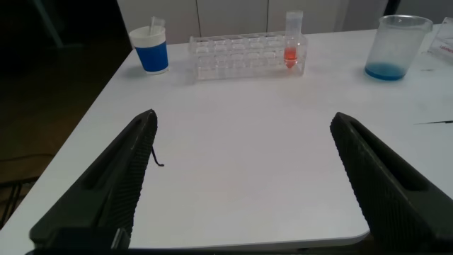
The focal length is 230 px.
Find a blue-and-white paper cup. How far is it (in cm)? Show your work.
Location: (150, 44)
Endpoints: (146, 26), (151, 73)
Apparent size = √((151 - 146)² + (73 - 26)²) = 47 px
Physical size ≈ 10.9 cm
Depth = focal length · physical size / apparent size = 230 · 10.9 / 47 = 53.3 cm
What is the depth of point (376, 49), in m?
0.436
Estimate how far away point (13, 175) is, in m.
1.359
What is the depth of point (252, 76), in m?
0.491
